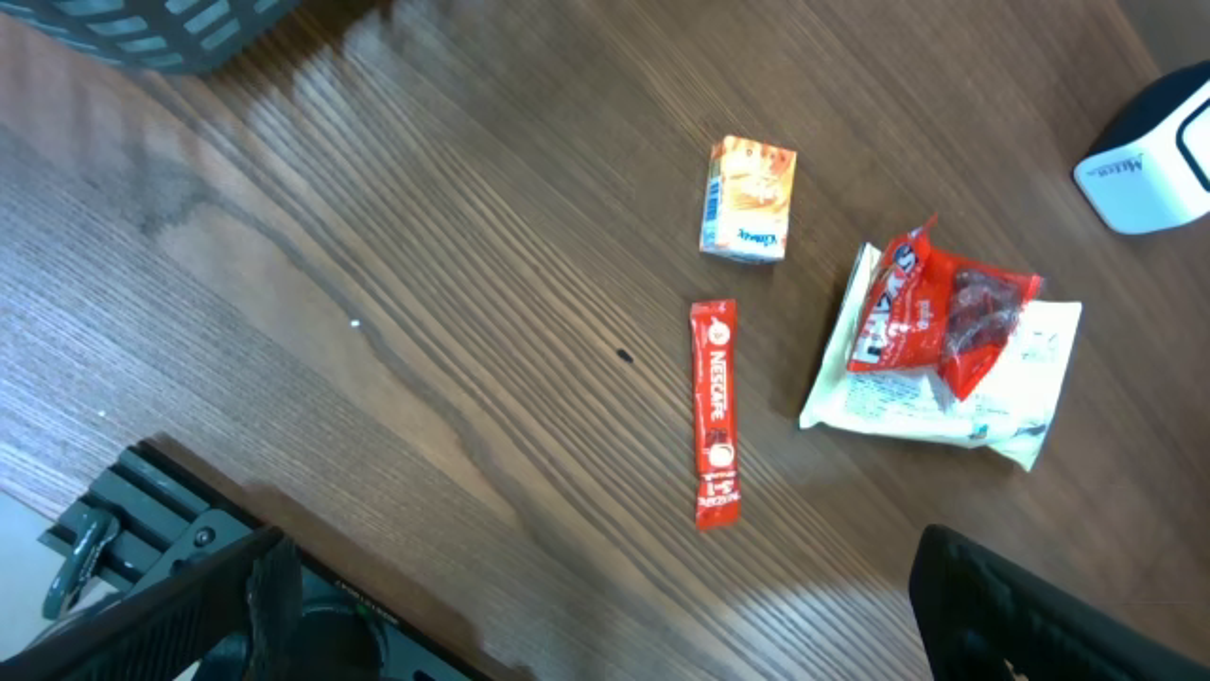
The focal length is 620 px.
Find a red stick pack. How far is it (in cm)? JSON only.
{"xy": [711, 314], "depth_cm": 41.3}
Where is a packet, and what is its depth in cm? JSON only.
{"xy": [948, 301], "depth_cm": 39.5}
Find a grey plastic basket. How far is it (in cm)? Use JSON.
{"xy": [174, 36], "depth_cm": 26.9}
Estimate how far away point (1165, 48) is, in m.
0.541
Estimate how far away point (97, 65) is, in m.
0.316
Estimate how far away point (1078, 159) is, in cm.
51.8
